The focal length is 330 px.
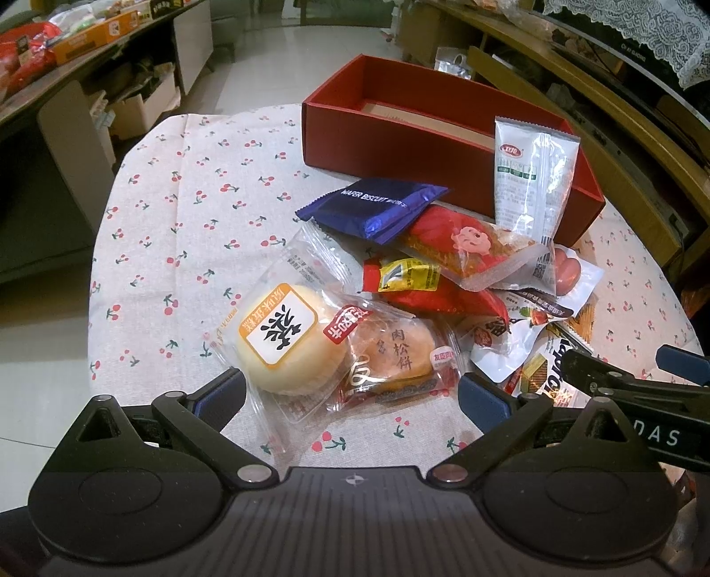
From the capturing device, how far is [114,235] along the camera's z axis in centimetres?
22.4

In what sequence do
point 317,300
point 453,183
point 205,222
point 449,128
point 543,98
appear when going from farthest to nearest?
point 543,98
point 449,128
point 453,183
point 205,222
point 317,300

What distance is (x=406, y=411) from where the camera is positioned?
19.2 cm

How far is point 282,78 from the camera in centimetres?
111.4

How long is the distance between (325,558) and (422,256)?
17.2 centimetres

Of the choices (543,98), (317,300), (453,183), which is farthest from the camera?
(543,98)

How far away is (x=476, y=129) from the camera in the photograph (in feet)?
1.277

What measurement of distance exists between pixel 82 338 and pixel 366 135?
592mm

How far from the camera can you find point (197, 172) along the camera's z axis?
0.932ft

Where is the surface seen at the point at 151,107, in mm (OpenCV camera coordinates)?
(-500, -468, 575)

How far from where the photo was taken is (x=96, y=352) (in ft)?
0.575

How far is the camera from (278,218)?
262 millimetres

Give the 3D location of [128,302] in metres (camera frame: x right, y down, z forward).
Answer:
(-0.167, 0.001, 0.198)

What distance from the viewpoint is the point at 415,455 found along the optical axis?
0.586 feet

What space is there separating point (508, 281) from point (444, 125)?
0.880ft

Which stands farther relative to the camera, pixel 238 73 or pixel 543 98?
pixel 238 73

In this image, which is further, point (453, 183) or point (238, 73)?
point (238, 73)

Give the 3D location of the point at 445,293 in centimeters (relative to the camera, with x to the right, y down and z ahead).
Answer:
(5.1, -0.5, 18.8)

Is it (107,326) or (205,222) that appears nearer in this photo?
(107,326)

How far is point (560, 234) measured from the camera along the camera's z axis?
0.283m

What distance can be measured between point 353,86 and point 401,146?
162mm

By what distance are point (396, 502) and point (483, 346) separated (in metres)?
0.166

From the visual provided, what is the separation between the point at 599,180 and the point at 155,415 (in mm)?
594
